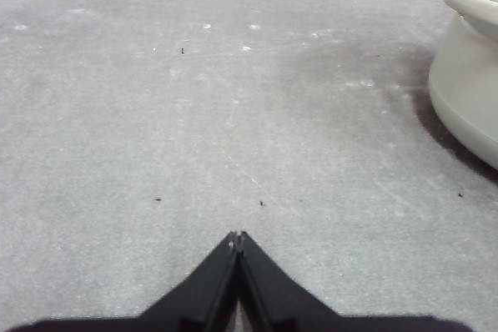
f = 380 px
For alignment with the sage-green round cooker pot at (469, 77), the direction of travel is right.
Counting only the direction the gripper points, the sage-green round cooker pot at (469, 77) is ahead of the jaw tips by 18.2 centimetres.
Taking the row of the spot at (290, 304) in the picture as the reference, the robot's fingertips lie above it.
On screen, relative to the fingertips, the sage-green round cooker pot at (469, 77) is higher.
